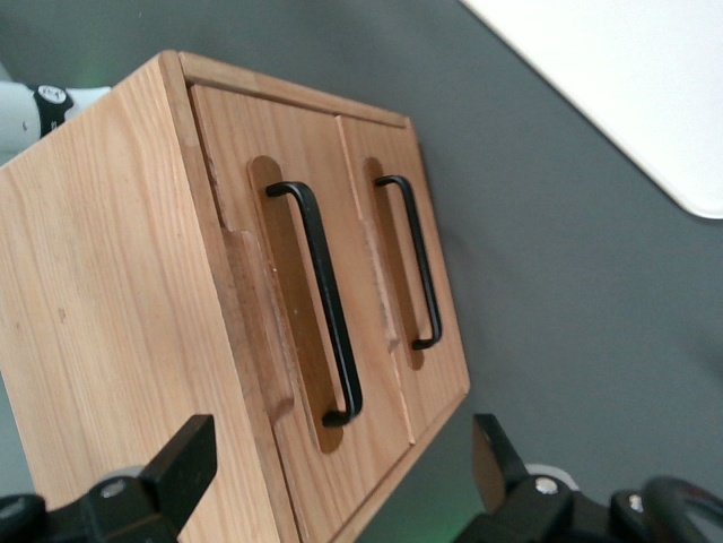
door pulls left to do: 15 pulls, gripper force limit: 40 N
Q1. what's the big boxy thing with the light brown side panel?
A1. It's a small wooden cabinet.

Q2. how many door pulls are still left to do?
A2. 15 pulls

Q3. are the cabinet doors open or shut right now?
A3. Both doors are shut.

Q4. Depth order question: does the thin black handle at (330, 295) come after point (555, 398) going away from the camera? Answer yes or no.
A4. no

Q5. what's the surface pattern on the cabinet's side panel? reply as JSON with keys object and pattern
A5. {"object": "cabinet side panel", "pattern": "wood grain"}

